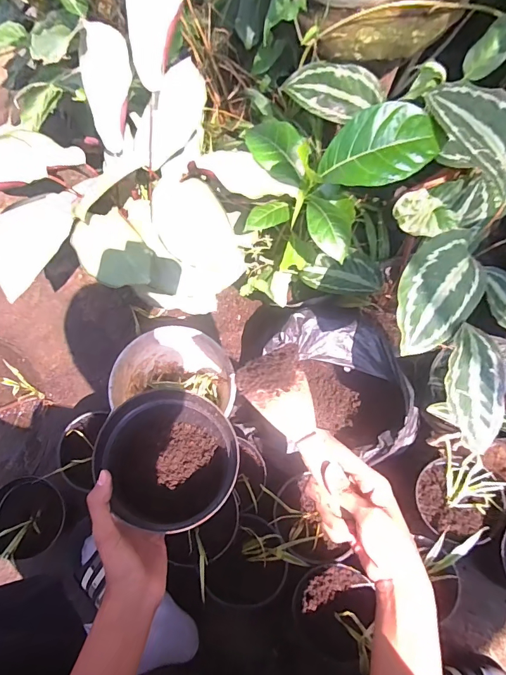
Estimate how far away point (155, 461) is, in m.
0.41
